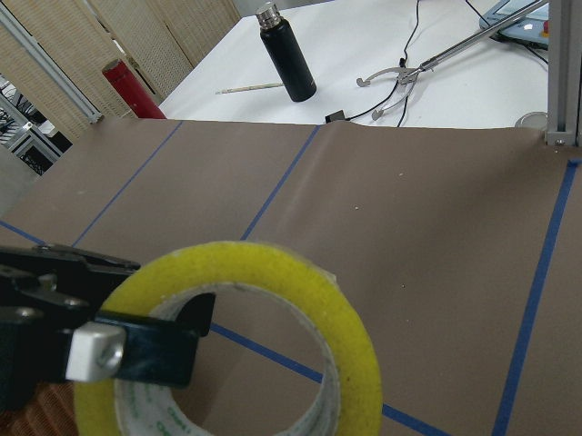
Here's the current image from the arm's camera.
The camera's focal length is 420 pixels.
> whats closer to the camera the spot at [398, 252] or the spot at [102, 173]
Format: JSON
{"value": "spot at [398, 252]"}
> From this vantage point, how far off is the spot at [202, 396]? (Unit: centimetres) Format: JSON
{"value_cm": 50.6}
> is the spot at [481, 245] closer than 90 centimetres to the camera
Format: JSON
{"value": true}
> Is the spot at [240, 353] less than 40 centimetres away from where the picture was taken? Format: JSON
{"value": false}
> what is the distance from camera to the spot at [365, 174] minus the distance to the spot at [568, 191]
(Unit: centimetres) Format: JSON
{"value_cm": 15.5}
